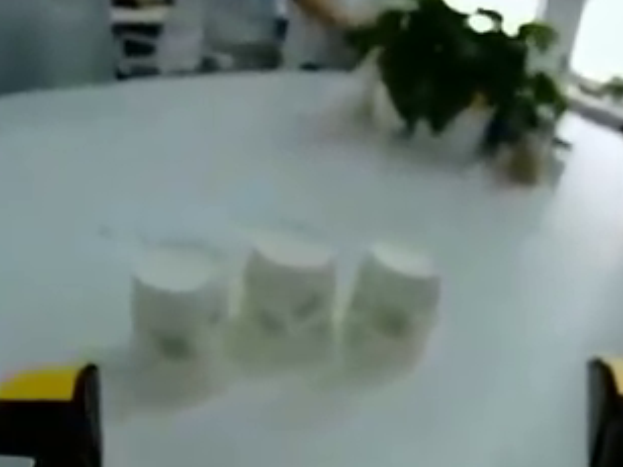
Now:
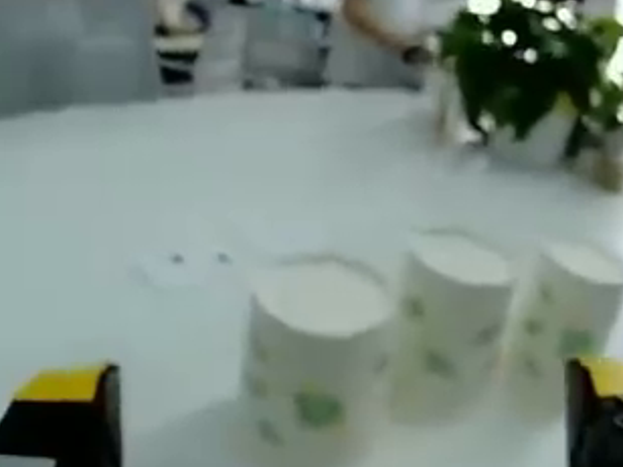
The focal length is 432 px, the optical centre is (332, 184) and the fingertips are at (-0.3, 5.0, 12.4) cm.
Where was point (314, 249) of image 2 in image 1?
[247, 234]
